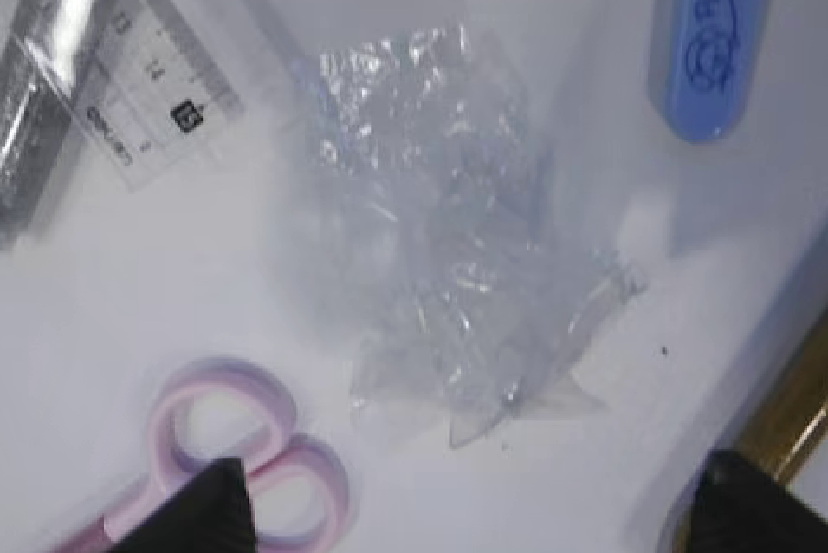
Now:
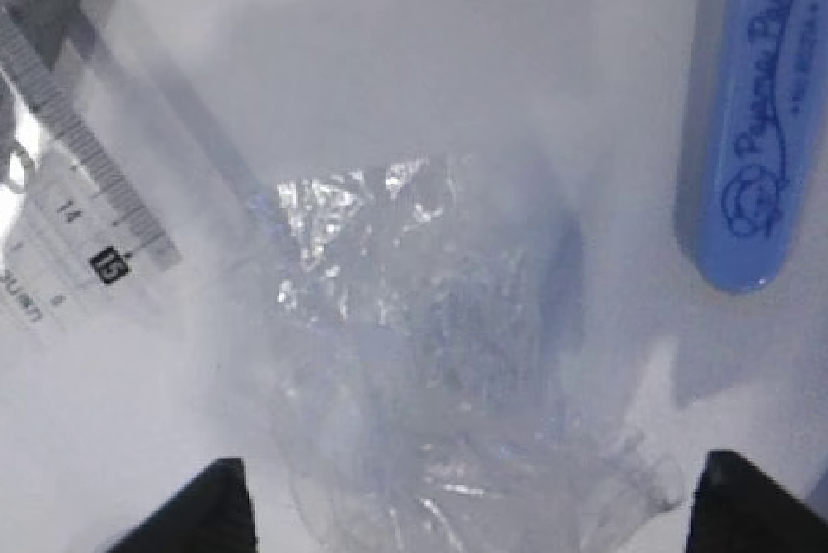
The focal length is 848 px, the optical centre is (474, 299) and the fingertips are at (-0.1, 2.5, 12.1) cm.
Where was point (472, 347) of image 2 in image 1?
[480, 187]
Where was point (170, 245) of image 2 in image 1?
[236, 99]
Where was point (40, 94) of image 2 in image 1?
out of view
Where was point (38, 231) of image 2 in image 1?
[129, 87]
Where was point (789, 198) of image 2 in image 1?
[739, 57]
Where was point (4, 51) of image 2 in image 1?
out of view
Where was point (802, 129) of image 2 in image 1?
out of view
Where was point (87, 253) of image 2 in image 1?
[169, 106]
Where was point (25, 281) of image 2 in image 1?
[118, 130]
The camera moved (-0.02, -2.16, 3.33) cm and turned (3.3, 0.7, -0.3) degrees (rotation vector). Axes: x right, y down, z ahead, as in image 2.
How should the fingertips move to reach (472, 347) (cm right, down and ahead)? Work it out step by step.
Match in image 1: (480, 187)
Lens distortion: small
Without the rotation = (480, 187) rotated by (-3.3, -0.7, 0.3) degrees = (470, 236)
Parallax in y = 236 - 347 = -111 px
Pixels from centre = 236 - 299 = -63 px
Depth = (focal length · move down - pixels from centre · move ahead) / parallax = (848 · (-2.16) - (-63) · 3.33) / (-111) = (-1831.68 - (-209.79)) / (-111) = -1621.89 / (-111) = 14.6 cm
Right of the camera = (x - centre x) · depth / focal length = (472 - 474) · 14.6 / 848 = 0.0 cm
Down from the camera = (y - centre y) · depth / focal length = (347 - 299) · 14.6 / 848 = 0.8 cm
From the fingertips = (right, down, depth) - fingertips = (0.0, 0.8, 14.6) - (-0.1, 2.5, 12.1) = (0.1, -1.7, 2.5) cm
If I closed now, would that point be between the fingertips? no
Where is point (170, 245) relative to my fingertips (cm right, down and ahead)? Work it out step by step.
Match in image 1: (236, 99)
Lens distortion: small
Without the rotation = (236, 99) rotated by (-3.3, -0.7, 0.3) degrees = (229, 148)
Parallax in y = 148 - 245 = -97 px
Pixels from centre = 148 - 299 = -151 px
Depth = (focal length · move down - pixels from centre · move ahead) / parallax = (848 · (-2.16) - (-151) · 3.33) / (-97) = (-1831.68 - (-502.83)) / (-97) = -1328.85 / (-97) = 13.7 cm
Right of the camera = (x - centre x) · depth / focal length = (170 - 474) · 13.7 / 848 = -4.9 cm
Down from the camera = (y - centre y) · depth / focal length = (245 - 299) · 13.7 / 848 = -0.9 cm
From the fingertips = (right, down, depth) - fingertips = (-4.9, -0.9, 13.7) - (-0.1, 2.5, 12.1) = (-4.8, -3.4, 1.6) cm
If I closed now, would that point be between the fingertips? no
